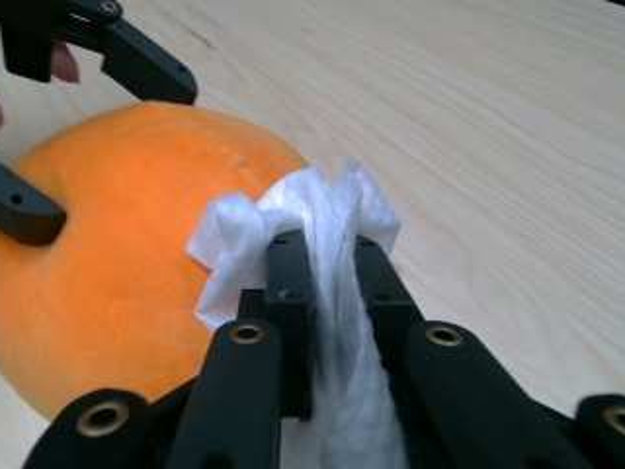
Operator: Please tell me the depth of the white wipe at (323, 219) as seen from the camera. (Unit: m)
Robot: roughly 0.106 m
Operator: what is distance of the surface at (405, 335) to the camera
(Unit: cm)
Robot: roughly 7.7 cm
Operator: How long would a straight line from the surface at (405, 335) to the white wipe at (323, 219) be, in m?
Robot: roughly 0.039 m
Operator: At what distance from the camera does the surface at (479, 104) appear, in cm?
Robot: roughly 30.5 cm
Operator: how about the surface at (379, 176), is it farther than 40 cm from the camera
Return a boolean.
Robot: false
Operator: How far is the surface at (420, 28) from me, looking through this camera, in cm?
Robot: roughly 37.7 cm
